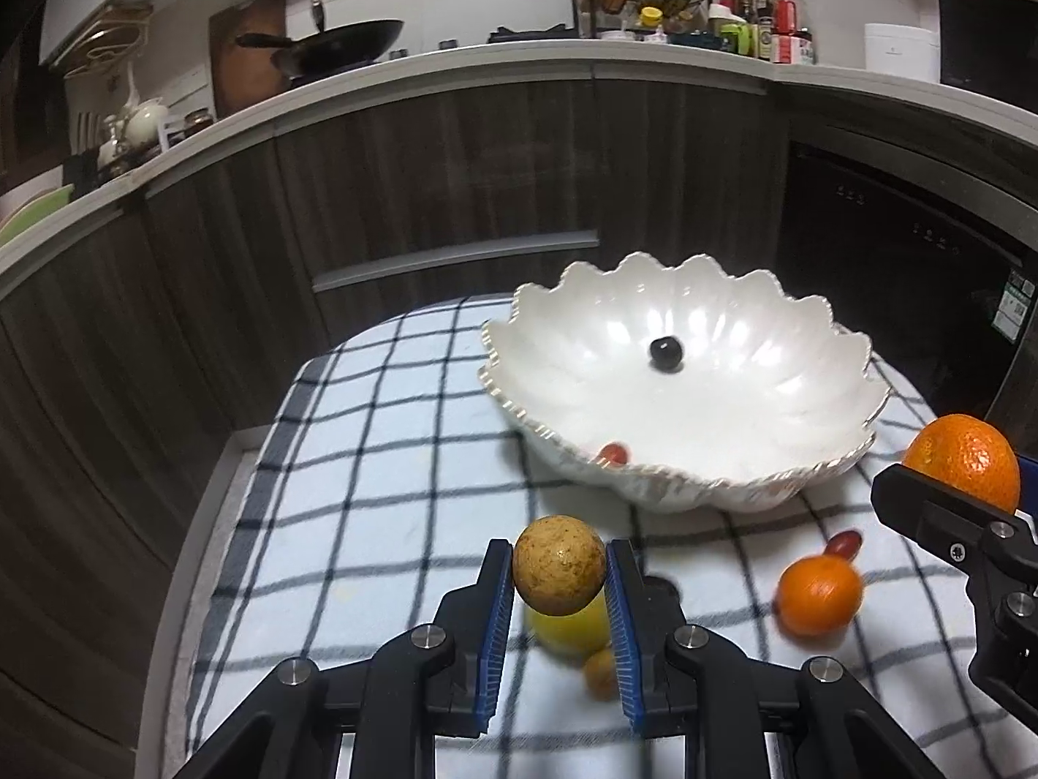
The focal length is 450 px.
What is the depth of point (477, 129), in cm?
63.9
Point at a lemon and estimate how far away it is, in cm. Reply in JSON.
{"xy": [573, 636], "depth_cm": 18.0}
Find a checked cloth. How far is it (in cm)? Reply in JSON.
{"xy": [390, 470], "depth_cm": 29.7}
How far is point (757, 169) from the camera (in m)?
0.743
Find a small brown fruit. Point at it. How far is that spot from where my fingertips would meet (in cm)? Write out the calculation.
Where the fingertips would meet: at (557, 555), depth ~ 13.1 cm
Small brown fruit: at (557, 566), depth ~ 10.5 cm
Ahead = object depth - fingertip depth = 10.5 - 13.1 = -2.6 cm
Right of the fingertips ~ 0.0 cm
Down from the fingertips ~ -0.4 cm
Distance = sqrt(ahead**2 + right**2 + down**2) = sqrt((-2.6)**2 + 0.0**2 + (-0.4)**2) = 2.6 cm
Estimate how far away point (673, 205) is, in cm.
78.9
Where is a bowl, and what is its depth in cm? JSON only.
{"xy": [768, 407], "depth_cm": 31.8}
